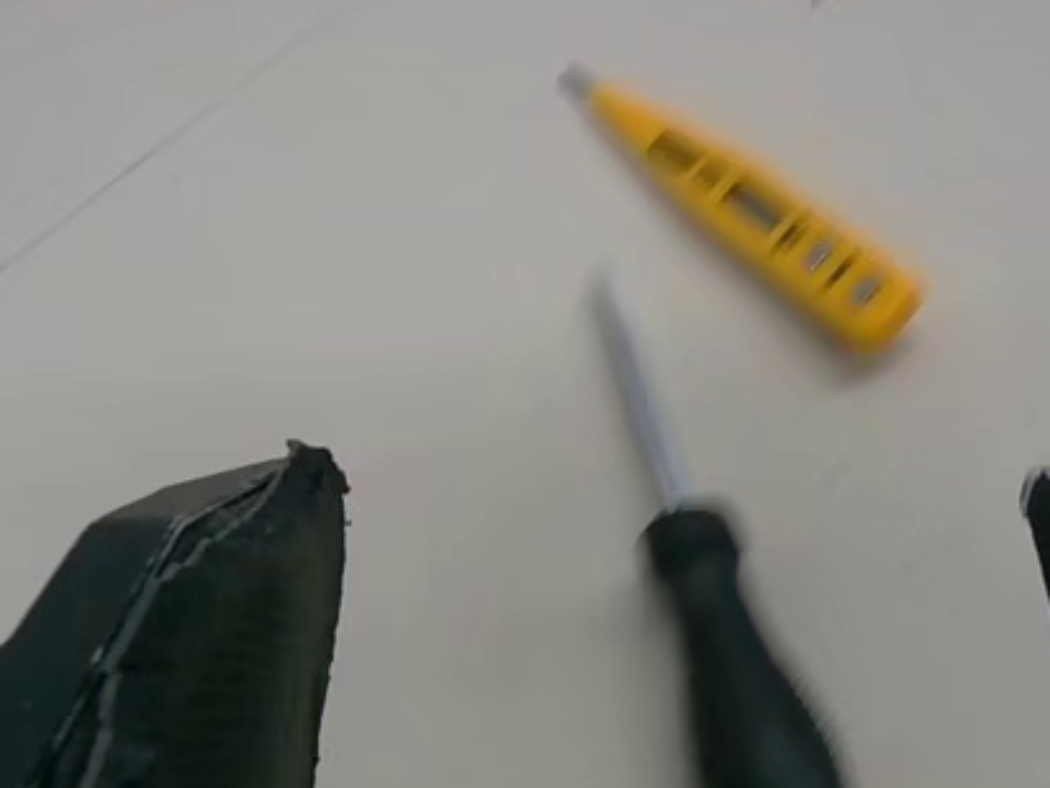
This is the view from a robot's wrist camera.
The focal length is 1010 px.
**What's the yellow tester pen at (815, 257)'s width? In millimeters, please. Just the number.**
18

